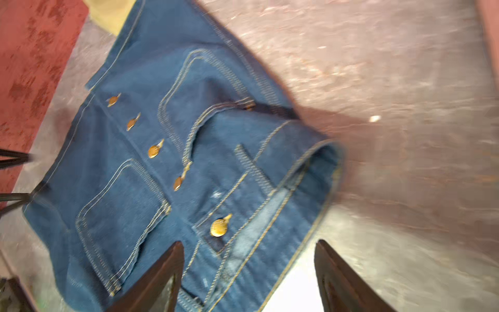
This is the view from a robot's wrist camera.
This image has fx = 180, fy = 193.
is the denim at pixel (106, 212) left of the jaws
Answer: Yes
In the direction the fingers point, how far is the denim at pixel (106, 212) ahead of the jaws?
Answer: 5.6 inches
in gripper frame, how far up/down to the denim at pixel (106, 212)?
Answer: 4.5 inches down
